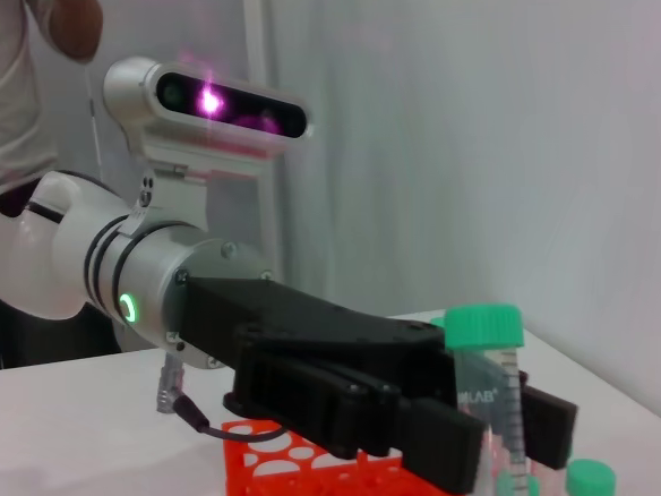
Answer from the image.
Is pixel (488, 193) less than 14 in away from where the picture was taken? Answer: No.
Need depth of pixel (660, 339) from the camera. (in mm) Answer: About 577 mm.
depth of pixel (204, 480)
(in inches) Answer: About 19.2 in.
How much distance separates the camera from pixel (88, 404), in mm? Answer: About 592 mm.
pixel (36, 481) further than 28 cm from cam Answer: Yes.
